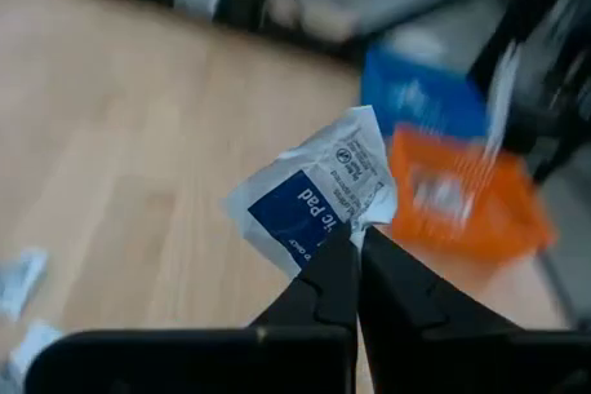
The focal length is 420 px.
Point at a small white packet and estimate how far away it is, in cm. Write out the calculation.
Pixel: (325, 186)
Endpoints: (254, 245), (386, 158)
Size in the image = √((386 - 254)² + (245 - 158)²) = 158 px
True size ≈ 4.7 cm
Depth = focal length · true size / size in the image = 420 · 4.7 / 158 = 12.5 cm
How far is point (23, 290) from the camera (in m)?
0.25
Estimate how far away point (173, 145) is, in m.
0.38
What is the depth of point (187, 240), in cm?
31.5
